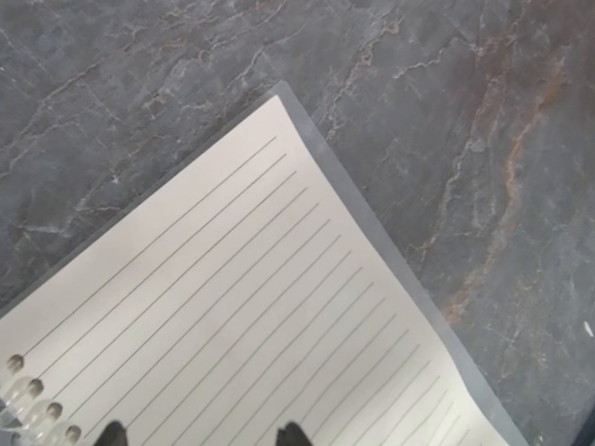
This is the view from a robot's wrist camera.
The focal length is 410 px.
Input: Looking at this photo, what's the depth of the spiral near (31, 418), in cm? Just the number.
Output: 12
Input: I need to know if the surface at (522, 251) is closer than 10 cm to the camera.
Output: Nope
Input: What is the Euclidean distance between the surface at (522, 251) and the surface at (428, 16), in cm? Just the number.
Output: 12
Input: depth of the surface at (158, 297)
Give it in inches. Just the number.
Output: 6
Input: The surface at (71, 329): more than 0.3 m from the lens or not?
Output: Nope
